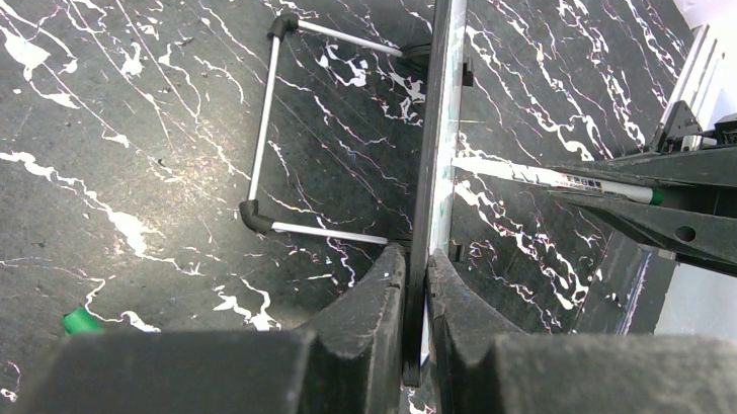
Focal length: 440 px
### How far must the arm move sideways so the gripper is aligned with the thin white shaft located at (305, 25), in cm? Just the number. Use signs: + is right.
-8.5

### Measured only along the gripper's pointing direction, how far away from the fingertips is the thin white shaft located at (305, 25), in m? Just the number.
0.230

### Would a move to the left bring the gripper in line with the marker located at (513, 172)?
no

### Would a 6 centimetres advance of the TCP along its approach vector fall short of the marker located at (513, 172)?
yes

